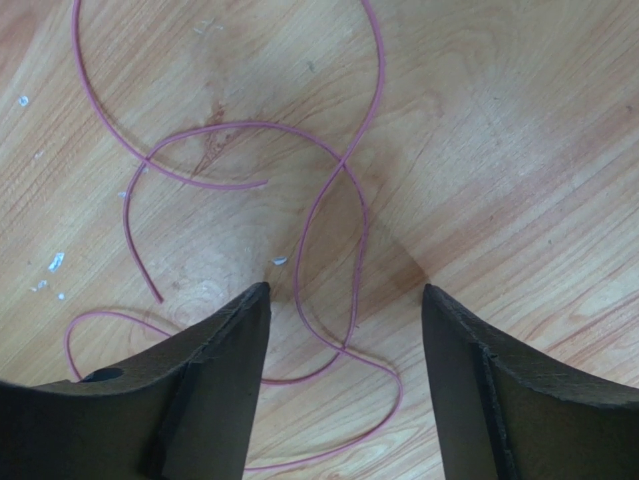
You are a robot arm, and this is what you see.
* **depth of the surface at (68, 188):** 14.8 cm
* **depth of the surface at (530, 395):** 6.1 cm
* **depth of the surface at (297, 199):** 14.2 cm
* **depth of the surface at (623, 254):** 13.8 cm
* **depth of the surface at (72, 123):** 14.0 cm
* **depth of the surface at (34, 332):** 16.8 cm
